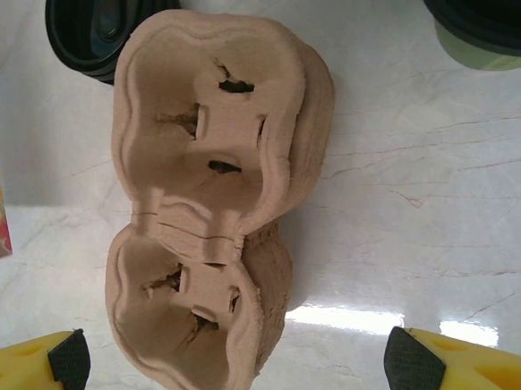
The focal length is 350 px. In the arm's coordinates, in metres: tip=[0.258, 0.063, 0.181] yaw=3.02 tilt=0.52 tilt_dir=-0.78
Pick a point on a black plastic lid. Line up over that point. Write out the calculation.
Black plastic lid: at (488, 24)
Spot straight below the gripper: (337, 231)
Error right in the picture ≈ 0.060 m
Error up in the picture ≈ 0.090 m
Picture right, in the arm's axes = (cos(yaw), sin(yaw)) = (cos(3.02), sin(3.02)) = (-0.993, 0.121)
Picture up, in the arm's axes = (-sin(yaw), cos(yaw)) = (-0.121, -0.993)
Move = error right × picture right + error up × picture up = 0.060 × (-0.993, 0.121) + 0.090 × (-0.121, -0.993) = (-0.070, -0.082) m
Goal = tip + move = (0.258, 0.063) + (-0.070, -0.082) = (0.188, -0.019) m
Distance to move = √((-0.070)² + (-0.082)²) = 0.108 m
Lined up to begin with (within 0.02 m)? 0.108 ≥ 0.02, so no
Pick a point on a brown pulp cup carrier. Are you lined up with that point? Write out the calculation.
Brown pulp cup carrier: at (226, 98)
Spot straight below the gripper: (337, 231)
Error right in the picture ≈ -0.055 m
Error up in the picture ≈ 0.086 m
Picture right, in the arm's axes = (cos(yaw), sin(yaw)) = (cos(3.02), sin(3.02)) = (-0.993, 0.121)
Picture up, in the arm's axes = (-sin(yaw), cos(yaw)) = (-0.121, -0.993)
Move = error right × picture right + error up × picture up = -0.055 × (-0.993, 0.121) + 0.086 × (-0.121, -0.993) = (0.044, -0.092) m
Goal = tip + move = (0.258, 0.063) + (0.044, -0.092) = (0.302, -0.029) m
Distance to move = √(0.044² + (-0.092)²) = 0.102 m
Lined up (within 0.02 m)? 0.102 ≥ 0.02, so no
